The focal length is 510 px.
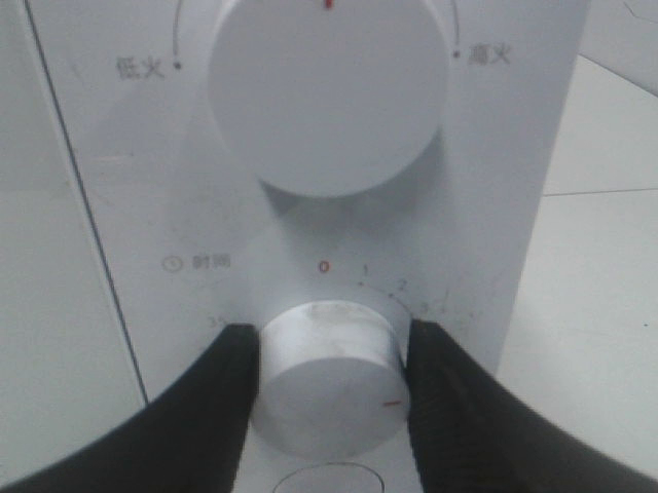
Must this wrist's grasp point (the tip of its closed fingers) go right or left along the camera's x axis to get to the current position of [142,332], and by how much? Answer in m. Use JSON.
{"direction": "left", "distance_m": 0.044}

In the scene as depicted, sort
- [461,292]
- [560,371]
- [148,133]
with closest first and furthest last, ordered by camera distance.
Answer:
[148,133] < [461,292] < [560,371]

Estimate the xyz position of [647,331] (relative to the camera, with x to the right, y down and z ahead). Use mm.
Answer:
(182, 60, 298)

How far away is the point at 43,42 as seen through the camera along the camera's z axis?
0.281ft

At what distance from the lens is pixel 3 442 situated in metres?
0.17

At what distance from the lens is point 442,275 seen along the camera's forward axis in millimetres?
121

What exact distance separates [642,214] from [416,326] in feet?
1.23

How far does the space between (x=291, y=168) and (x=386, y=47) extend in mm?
24

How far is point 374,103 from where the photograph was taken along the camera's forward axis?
3.13 inches

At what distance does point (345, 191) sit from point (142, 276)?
0.06 metres

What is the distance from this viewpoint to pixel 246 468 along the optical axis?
149mm

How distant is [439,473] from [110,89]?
0.09m

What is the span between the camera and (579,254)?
36.2 centimetres

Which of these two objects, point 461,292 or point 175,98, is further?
point 461,292

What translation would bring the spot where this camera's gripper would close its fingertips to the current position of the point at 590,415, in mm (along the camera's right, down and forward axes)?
(125, 60, 128)

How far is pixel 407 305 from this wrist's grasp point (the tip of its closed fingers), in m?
0.02

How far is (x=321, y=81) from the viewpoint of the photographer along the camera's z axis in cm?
7.7

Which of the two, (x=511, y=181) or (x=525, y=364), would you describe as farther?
(x=525, y=364)

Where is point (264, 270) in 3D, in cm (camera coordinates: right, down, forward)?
(-1.4, 1.0, 11.4)

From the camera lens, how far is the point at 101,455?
68 millimetres

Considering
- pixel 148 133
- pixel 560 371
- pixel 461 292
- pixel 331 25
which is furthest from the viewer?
pixel 560 371

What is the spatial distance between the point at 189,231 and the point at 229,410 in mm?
38

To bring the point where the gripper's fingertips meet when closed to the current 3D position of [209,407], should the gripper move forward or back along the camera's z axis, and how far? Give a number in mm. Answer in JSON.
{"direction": "back", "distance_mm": 40}

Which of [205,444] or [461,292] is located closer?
[205,444]

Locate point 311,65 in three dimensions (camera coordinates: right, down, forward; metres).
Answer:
(-0.003, -0.024, 0.075)

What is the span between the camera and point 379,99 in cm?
7.9
